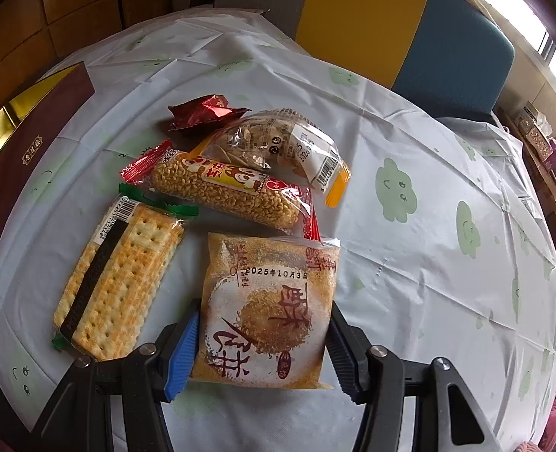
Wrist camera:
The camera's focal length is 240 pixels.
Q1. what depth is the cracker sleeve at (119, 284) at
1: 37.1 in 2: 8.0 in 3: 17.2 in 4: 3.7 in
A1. 4

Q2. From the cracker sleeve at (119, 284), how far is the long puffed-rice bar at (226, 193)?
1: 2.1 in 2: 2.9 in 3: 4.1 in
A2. 2

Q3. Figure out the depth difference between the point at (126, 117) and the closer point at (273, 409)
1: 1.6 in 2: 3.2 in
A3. 2

